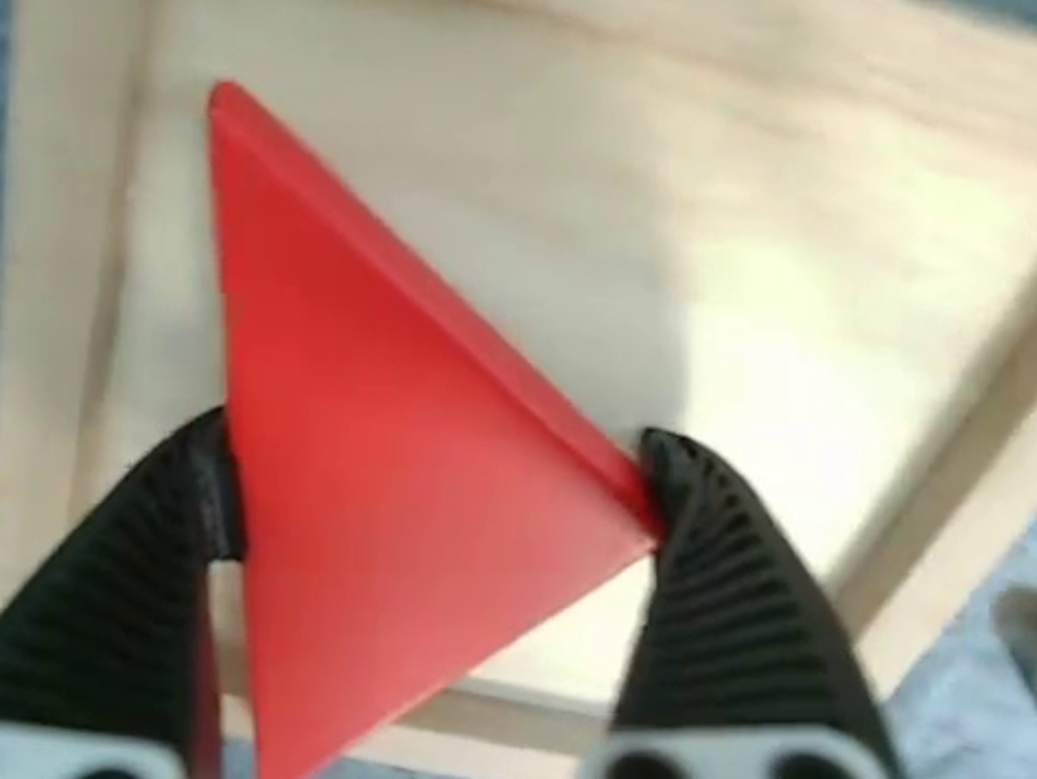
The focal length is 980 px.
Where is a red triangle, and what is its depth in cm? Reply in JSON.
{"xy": [438, 504], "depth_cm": 10.6}
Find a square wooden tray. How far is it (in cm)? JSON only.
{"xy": [784, 204], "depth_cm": 9.9}
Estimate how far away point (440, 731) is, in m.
0.138
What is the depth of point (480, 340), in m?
0.099
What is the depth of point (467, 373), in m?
0.099
